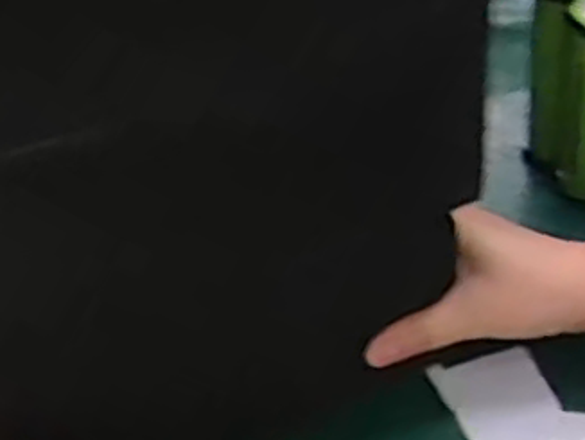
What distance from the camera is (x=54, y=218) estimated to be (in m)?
0.39

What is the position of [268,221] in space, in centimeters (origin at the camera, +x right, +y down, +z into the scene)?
(-1.0, 0.1, 43.6)

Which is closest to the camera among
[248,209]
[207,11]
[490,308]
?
[207,11]

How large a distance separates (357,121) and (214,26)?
2.60 inches

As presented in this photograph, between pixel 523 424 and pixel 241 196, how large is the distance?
0.22 metres

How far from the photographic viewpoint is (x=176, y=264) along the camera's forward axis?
422 millimetres

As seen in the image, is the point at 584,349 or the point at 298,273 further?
the point at 584,349

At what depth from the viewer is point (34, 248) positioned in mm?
397

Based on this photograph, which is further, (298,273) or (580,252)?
(580,252)

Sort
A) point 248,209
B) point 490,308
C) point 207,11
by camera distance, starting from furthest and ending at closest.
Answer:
point 490,308, point 248,209, point 207,11

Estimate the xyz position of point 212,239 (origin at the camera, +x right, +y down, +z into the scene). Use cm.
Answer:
(-3.1, 0.8, 41.6)

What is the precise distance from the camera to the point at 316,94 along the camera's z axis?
393mm

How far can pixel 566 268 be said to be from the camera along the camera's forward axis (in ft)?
1.68

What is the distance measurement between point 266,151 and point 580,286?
184 mm

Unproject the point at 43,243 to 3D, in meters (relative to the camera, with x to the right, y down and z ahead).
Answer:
(-0.091, 0.009, 0.396)

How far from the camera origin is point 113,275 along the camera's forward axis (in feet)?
1.37

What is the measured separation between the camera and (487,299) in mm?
504

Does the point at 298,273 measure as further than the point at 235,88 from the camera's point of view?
Yes

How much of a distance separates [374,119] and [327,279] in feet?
0.28

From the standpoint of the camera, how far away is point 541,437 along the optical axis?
533mm

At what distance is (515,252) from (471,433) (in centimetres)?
10.1

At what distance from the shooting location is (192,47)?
0.39 m

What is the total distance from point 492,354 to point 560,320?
2.73 inches
